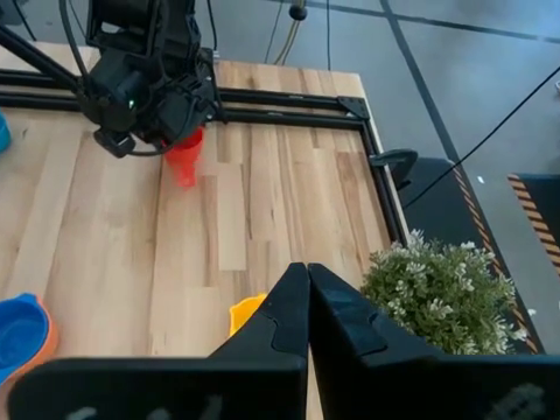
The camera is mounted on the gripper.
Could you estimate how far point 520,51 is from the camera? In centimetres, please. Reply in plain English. Seen from the camera, point 520,51 lies at a depth of 298.8 cm.
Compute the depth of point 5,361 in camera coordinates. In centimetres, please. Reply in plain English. Point 5,361 sits 43.1 cm from the camera.
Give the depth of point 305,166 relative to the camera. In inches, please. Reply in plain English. Measured from the camera, point 305,166 is 28.1 in away.
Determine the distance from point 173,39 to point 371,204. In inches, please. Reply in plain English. The actual distance between point 173,39 and point 371,204 is close to 16.8 in.
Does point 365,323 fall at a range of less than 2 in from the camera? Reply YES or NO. NO.
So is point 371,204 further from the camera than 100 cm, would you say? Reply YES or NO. NO.
